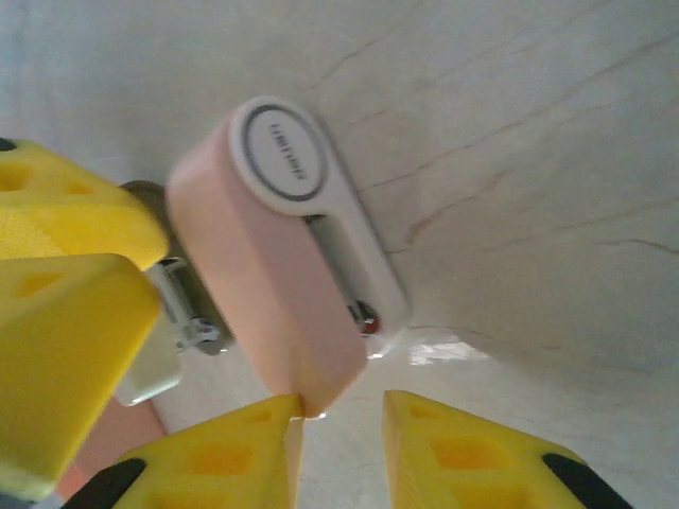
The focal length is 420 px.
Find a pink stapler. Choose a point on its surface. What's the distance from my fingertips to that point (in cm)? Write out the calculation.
Where the fingertips would meet: pixel (341, 413), depth: about 9.3 cm
Pink stapler: pixel (270, 222), depth: about 8.3 cm
Ahead = object depth - fingertip depth = 8.3 - 9.3 = -1.0 cm
Right of the fingertips: about -1.4 cm
Down from the fingertips: about -4.2 cm
Distance = sqrt(ahead^2 + right^2 + down^2) = sqrt((-1.0)^2 + (-1.4)^2 + (-4.2)^2) = 4.5 cm
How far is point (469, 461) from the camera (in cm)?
7.1
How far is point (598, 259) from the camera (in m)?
0.075
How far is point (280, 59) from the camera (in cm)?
9.6
